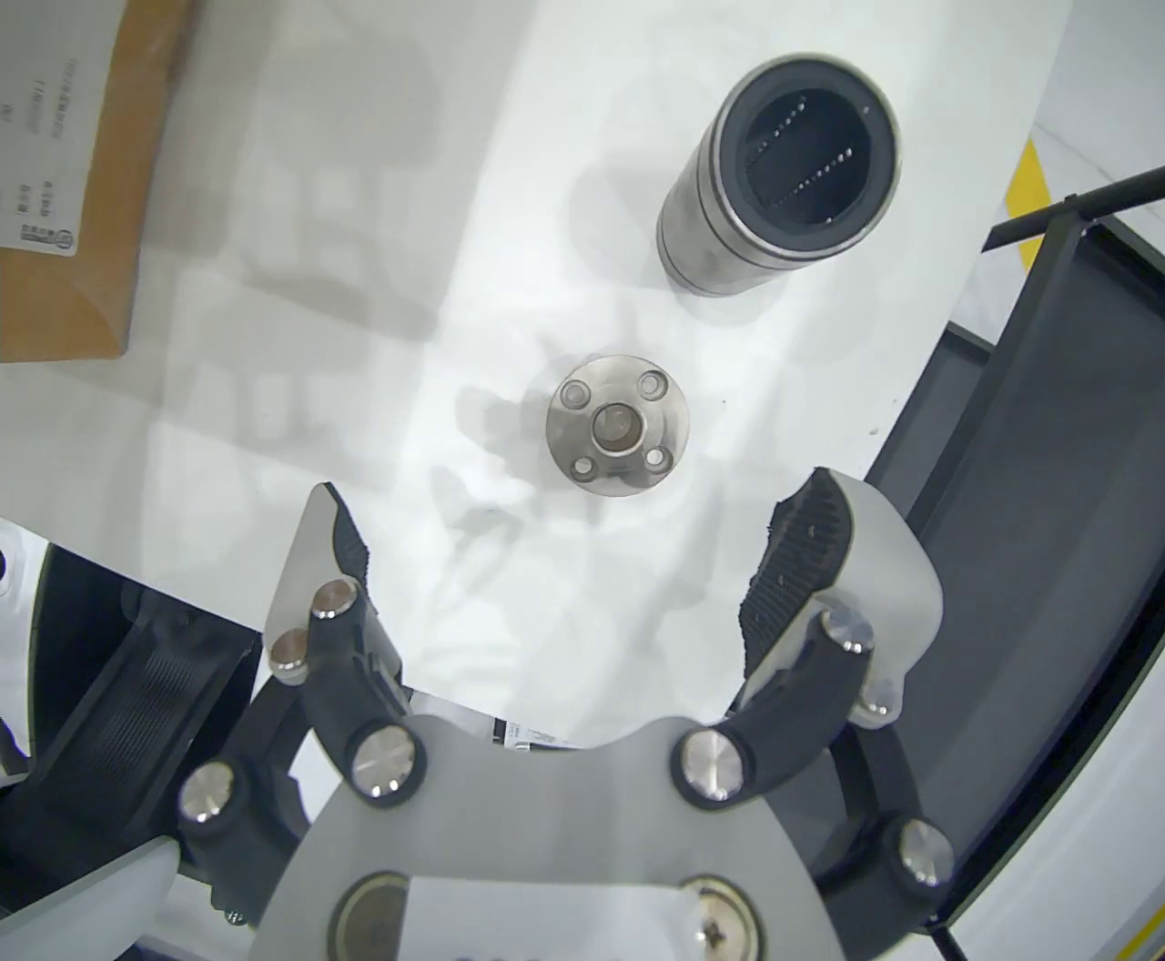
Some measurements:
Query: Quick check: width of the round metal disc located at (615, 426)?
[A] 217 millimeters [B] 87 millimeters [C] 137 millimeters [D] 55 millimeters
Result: D
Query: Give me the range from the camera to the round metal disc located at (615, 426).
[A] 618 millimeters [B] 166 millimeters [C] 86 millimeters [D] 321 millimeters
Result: B
